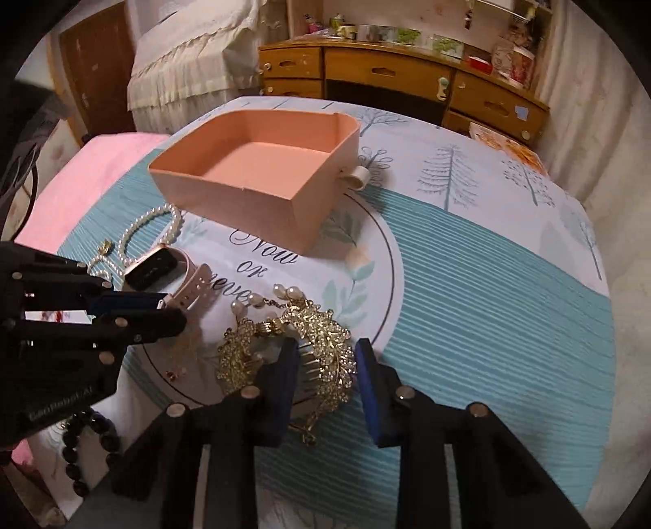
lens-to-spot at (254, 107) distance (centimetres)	33.7
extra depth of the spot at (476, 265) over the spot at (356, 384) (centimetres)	4.1
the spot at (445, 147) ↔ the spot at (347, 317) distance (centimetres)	25.2
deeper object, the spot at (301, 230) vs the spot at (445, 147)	spot at (445, 147)
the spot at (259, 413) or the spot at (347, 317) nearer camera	spot at (259, 413)
